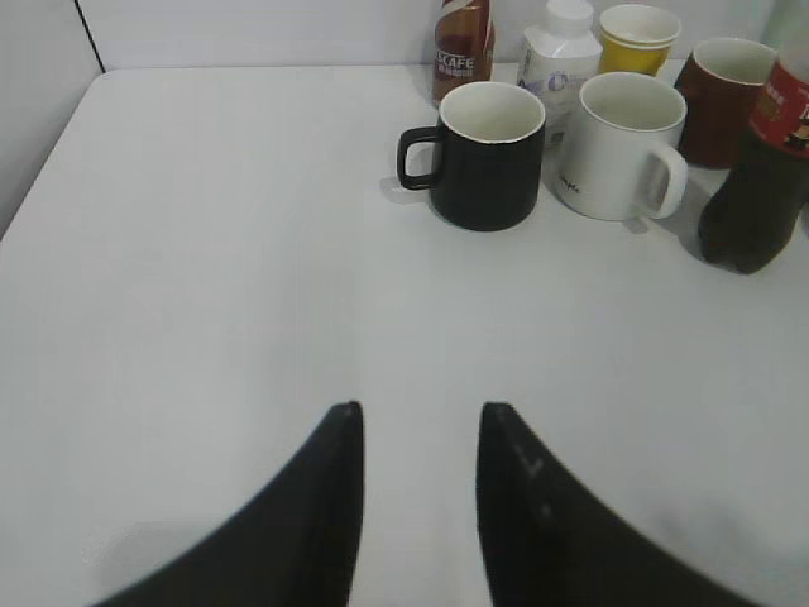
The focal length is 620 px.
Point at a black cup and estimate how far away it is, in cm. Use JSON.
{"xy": [487, 157], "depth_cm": 43.7}
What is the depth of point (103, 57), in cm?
66.8
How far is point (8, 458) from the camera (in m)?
0.36
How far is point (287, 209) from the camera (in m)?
0.51
